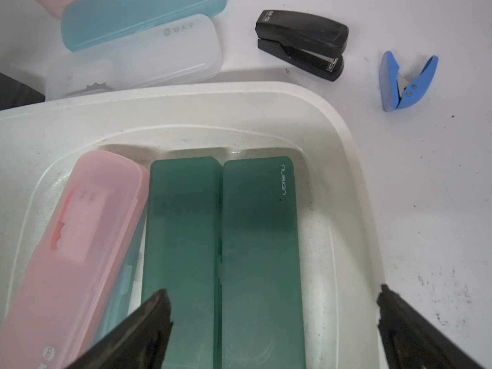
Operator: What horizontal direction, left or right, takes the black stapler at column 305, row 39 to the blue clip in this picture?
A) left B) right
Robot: B
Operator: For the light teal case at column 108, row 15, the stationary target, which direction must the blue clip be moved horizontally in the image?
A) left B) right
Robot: A
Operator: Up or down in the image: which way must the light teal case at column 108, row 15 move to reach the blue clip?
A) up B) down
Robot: B
